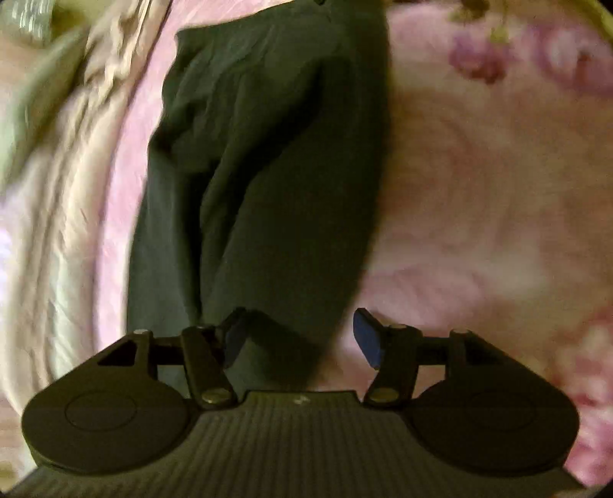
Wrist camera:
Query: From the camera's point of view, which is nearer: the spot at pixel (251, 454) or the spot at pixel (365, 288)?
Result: spot at pixel (251, 454)
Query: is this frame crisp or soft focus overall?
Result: soft, rather blurry
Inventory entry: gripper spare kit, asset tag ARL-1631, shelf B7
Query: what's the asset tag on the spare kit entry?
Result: ARL-1631
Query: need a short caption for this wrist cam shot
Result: A gripper hovers over dark fabric lying on a pink flowered cloth.
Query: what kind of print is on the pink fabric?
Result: floral print
